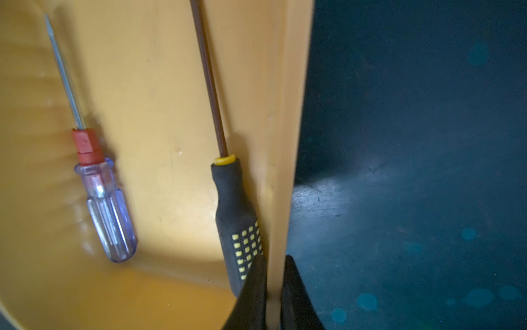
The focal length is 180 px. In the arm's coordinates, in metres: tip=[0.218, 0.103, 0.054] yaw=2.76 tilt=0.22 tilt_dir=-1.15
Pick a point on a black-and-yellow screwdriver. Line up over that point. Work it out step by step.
Black-and-yellow screwdriver: pixel (236, 217)
Where the gripper would land: (274, 269)
Error right in the picture ≈ -0.026 m
Error up in the picture ≈ 0.012 m
Picture right, in the arm's axes = (cos(yaw), sin(yaw)) = (cos(2.76), sin(2.76)) = (-0.928, 0.372)
Picture up, in the arm's axes = (-sin(yaw), cos(yaw)) = (-0.372, -0.928)
Move = error right × picture right + error up × picture up = -0.026 × (-0.928, 0.372) + 0.012 × (-0.372, -0.928) = (0.020, -0.021) m
Target = tip + move = (0.218, 0.103) + (0.020, -0.021) = (0.238, 0.082) m
Length of the move = √(0.020² + (-0.021)²) = 0.029 m
Lined up already (within 0.02 m)? 0.029 ≥ 0.02, so no
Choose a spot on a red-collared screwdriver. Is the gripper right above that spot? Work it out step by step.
Red-collared screwdriver: pixel (97, 183)
Where the gripper would land: (274, 269)
Error right in the picture ≈ -0.138 m
Error up in the picture ≈ 0.022 m
Picture right, in the arm's axes = (cos(yaw), sin(yaw)) = (cos(2.76), sin(2.76)) = (-0.928, 0.372)
Picture up, in the arm's axes = (-sin(yaw), cos(yaw)) = (-0.372, -0.928)
Move = error right × picture right + error up × picture up = -0.138 × (-0.928, 0.372) + 0.022 × (-0.372, -0.928) = (0.120, -0.072) m
Target = tip + move = (0.218, 0.103) + (0.120, -0.072) = (0.338, 0.031) m
Length of the move = √(0.120² + (-0.072)²) = 0.140 m
Lined up (within 0.02 m)? 0.140 ≥ 0.02, so no
